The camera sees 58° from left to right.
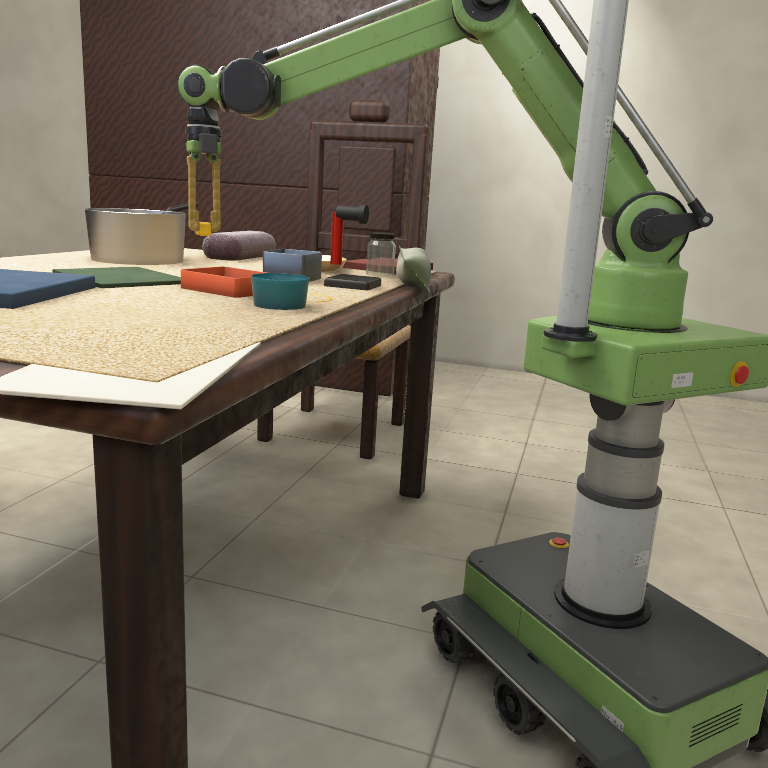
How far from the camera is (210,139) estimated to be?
4.343 ft

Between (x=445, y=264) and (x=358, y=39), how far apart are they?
10.234ft

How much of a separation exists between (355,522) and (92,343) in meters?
1.398

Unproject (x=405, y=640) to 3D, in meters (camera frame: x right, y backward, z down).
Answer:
(0.052, -1.671, 0.624)

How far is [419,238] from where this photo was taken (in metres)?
3.020

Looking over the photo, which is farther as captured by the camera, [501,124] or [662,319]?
[501,124]

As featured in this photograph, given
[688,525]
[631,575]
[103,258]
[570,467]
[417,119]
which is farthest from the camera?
[417,119]

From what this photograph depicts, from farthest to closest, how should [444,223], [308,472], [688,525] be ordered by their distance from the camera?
[444,223] → [308,472] → [688,525]

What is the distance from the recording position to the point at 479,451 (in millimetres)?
2959

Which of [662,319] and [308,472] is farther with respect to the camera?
[308,472]

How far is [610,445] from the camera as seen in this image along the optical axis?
1312mm

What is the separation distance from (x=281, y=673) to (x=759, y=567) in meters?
1.511

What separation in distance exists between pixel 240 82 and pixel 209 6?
2.625m

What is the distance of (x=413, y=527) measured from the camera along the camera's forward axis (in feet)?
7.360

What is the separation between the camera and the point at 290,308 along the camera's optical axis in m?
1.372

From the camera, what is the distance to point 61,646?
62.00 inches

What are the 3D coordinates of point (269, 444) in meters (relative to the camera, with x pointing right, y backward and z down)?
(-0.482, -2.892, 0.255)

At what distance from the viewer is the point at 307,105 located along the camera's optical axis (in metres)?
3.428

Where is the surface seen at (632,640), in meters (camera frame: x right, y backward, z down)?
(0.479, -1.324, 0.494)

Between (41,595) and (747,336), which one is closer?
(747,336)

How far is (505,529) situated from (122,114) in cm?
304.1

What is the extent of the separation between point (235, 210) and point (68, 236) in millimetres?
2155

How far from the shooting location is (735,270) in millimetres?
3902
